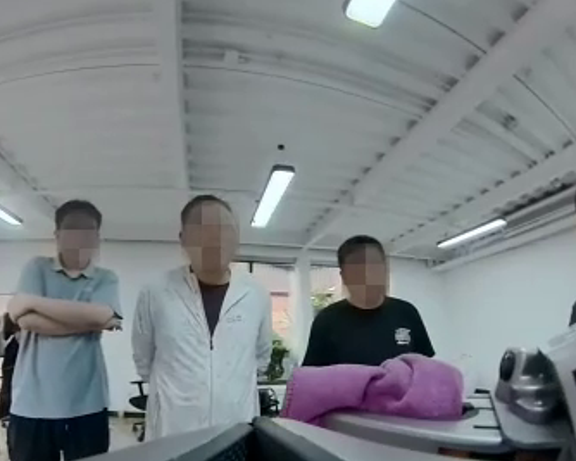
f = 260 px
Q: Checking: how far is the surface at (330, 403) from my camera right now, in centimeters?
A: 12.8 centimeters
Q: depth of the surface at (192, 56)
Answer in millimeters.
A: 1410 millimeters
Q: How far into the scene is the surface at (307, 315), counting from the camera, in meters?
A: 3.891 meters
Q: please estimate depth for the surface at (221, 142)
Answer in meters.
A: 2.144 meters
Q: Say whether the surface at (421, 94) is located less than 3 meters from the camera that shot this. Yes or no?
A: Yes
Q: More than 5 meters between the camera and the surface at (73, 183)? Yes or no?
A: No
